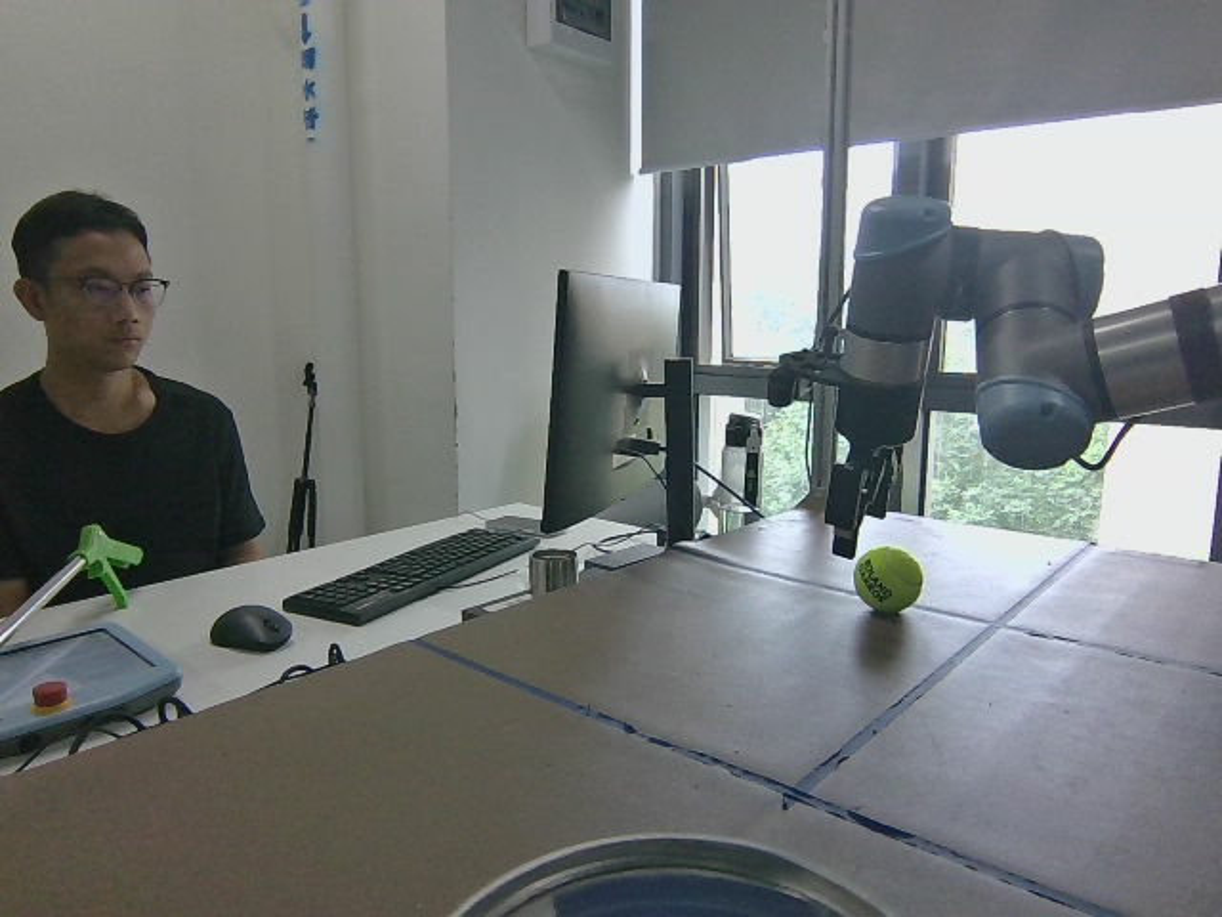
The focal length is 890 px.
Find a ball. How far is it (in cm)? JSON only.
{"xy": [888, 577], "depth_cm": 87.6}
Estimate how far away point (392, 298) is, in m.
2.51
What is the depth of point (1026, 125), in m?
2.25
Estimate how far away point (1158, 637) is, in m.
0.84
